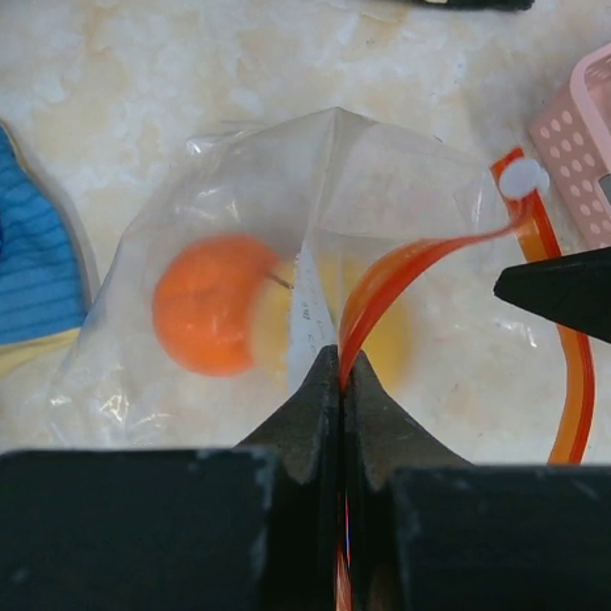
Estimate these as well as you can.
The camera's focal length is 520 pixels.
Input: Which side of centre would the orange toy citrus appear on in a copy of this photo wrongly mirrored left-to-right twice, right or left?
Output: Left.
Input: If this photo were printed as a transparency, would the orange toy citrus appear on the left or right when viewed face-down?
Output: Right.
